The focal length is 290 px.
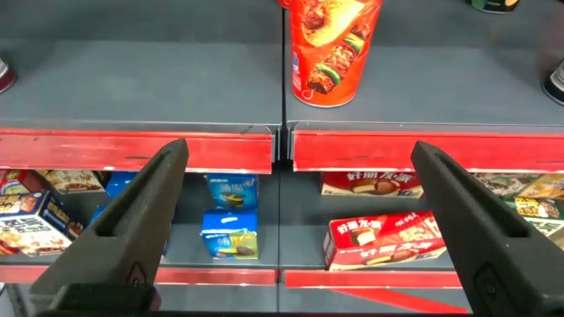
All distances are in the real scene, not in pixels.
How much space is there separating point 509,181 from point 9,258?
1008 millimetres

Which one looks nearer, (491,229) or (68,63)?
(491,229)

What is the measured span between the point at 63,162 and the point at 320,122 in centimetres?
24.9

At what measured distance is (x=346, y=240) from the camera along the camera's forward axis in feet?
1.64

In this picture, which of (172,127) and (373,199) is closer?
(172,127)

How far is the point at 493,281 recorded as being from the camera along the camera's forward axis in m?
0.08

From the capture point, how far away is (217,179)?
1.841 ft

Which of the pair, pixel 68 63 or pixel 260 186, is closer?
pixel 68 63

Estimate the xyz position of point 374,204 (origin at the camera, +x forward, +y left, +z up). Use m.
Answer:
(0.648, -0.206, -0.105)

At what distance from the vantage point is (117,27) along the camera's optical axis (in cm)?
36.6

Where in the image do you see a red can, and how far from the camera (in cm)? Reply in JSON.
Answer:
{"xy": [332, 46], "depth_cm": 23.8}

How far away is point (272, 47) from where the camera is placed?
33.8 cm

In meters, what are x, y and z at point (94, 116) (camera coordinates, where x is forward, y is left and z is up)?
(0.271, 0.176, 0.039)

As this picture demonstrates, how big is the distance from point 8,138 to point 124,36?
0.17 m

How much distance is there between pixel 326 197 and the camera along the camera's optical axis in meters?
0.66

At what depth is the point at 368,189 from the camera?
646 mm

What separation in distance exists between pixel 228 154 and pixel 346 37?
14.4 centimetres

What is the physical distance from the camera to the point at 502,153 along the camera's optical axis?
0.27 metres
